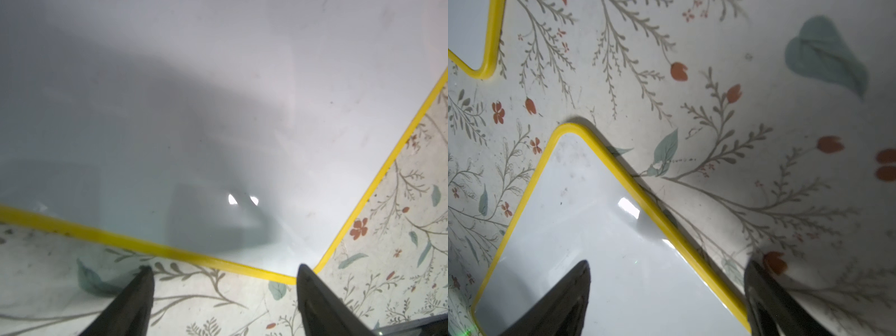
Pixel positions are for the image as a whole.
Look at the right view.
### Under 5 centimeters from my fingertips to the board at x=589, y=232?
No

